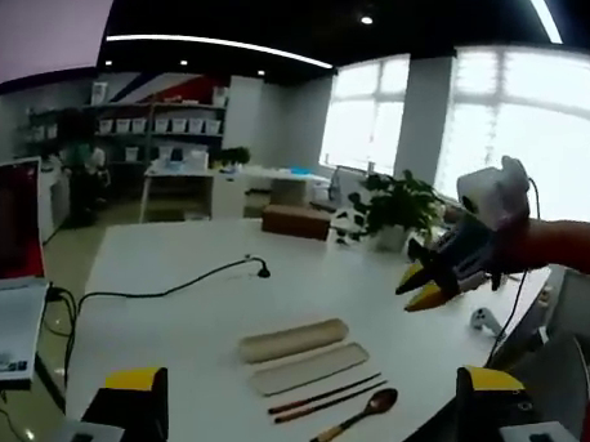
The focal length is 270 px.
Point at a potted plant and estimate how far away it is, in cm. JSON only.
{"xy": [402, 205], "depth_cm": 114.5}
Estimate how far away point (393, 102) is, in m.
3.339
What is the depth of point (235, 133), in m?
5.149
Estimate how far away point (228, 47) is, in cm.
411.4
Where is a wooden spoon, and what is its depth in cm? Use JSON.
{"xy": [381, 401], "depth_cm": 40.8}
